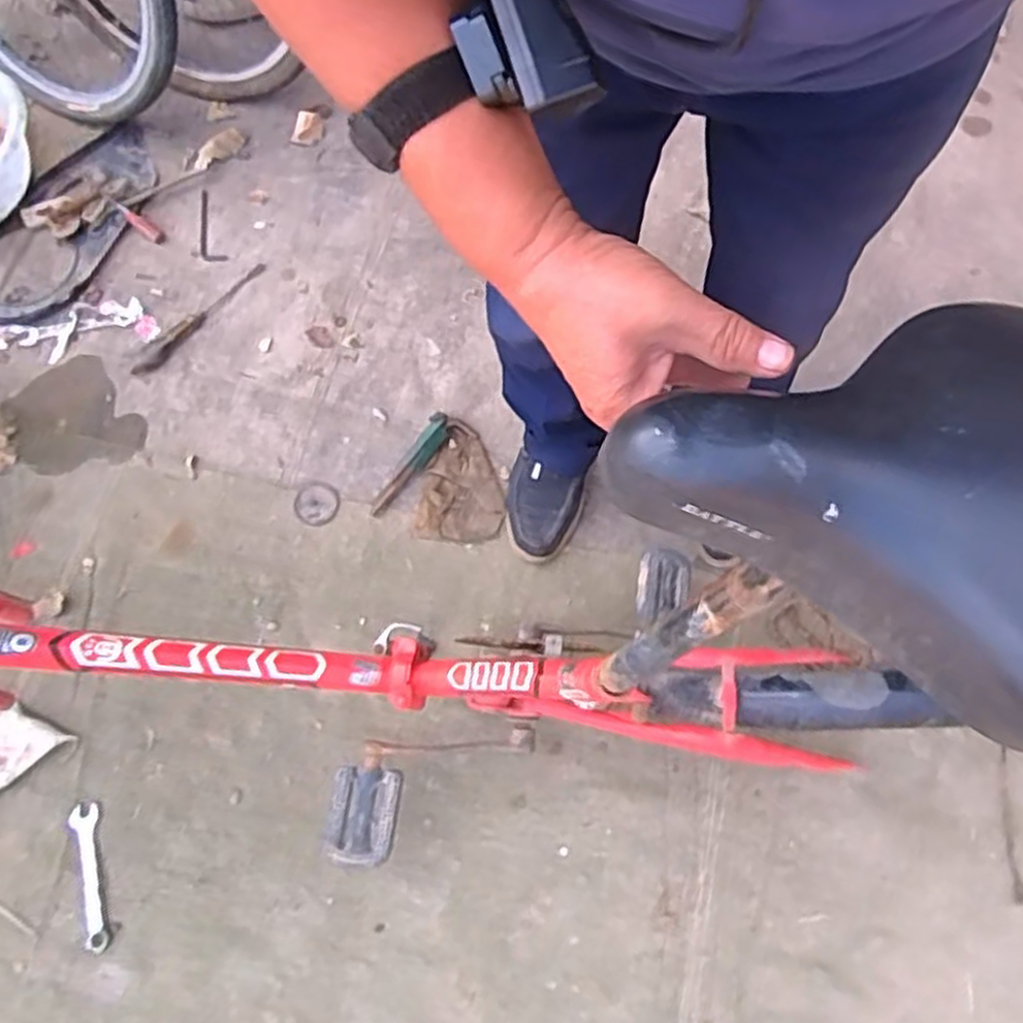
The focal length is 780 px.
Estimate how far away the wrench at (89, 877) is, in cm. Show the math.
Edge pixels: (82, 801), (97, 954)
True span parallel to the image plane ≈ 17.6 cm
Span in the image = sqrt((97 - 82)^2 + (954 - 801)^2) = 154 px
Distance = focal length * true span / span in the image = 780 * 17.6 / 154 = 89.1 cm
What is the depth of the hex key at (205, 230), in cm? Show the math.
Edge pixels: (202, 189), (223, 261)
True span parallel to the image plane ≈ 12.1 cm
Span in the image = sqrt((223 - 202)^2 + (261 - 189)^2) = 75 px
Distance = focal length * true span / span in the image = 780 * 12.1 / 75 = 125.8 cm
